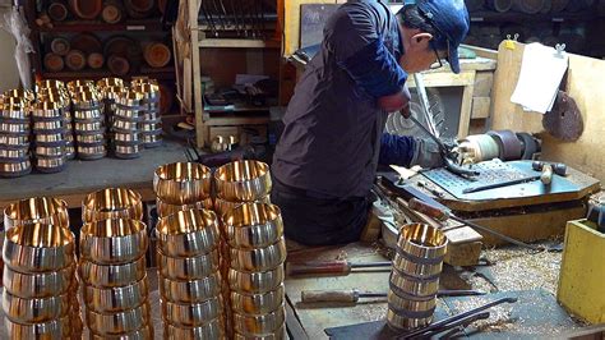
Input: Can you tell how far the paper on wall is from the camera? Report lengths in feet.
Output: About 10.3ft
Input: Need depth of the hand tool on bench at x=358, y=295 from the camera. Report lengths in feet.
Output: About 7.8ft
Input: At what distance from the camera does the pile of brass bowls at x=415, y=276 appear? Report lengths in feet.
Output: About 7.1ft
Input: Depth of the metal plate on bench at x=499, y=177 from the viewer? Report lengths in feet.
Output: About 9.2ft
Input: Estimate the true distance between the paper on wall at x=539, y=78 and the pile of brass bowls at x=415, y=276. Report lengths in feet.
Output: About 4.1ft
